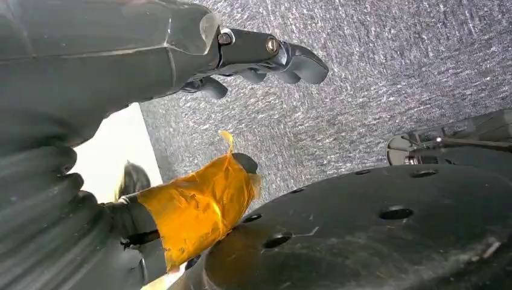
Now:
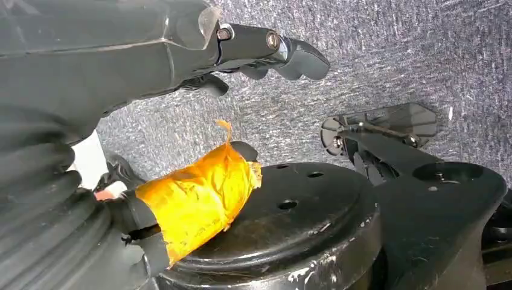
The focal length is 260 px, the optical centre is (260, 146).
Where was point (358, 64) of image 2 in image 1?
[427, 73]
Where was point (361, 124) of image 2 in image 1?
[439, 140]
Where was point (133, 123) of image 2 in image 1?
[190, 157]
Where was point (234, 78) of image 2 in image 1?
[286, 104]
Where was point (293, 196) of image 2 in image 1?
[399, 197]
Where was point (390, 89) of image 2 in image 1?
[472, 96]
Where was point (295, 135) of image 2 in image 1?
[357, 159]
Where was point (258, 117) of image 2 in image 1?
[314, 142]
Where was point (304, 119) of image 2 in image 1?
[366, 140]
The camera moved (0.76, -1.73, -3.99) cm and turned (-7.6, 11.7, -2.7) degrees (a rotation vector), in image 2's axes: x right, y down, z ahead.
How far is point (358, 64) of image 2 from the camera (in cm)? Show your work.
In image 1: (427, 73)
Lens distortion: small
With the camera's turn undone = (427, 73) rotated by (7.6, -11.7, 2.7) degrees = (369, 50)
Shift in y = 50 - 64 = -14 px
Pixels from centre = 50 - 146 = -96 px
Depth = (focal length × move down - pixels from centre × move ahead) / shift = (260 × (-1.73) - (-96) × (-3.99)) / (-14) = (-449.8 - 383.04) / (-14) = -832.84 / (-14) = 59.5 cm
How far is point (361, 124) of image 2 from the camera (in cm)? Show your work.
In image 1: (439, 140)
Lens distortion: small
With the camera's turn undone = (439, 140) rotated by (7.6, -11.7, 2.7) degrees = (372, 114)
Shift in x = 372 - 361 = 11 px
Pixels from centre = 372 - 260 = 112 px
Depth = (focal length × move right - pixels from centre × move ahead) / shift = (260 × 0.76 - 112 × (-3.99)) / 11 = (197.6 - (-446.88)) / 11 = 644.48 / 11 = 58.6 cm
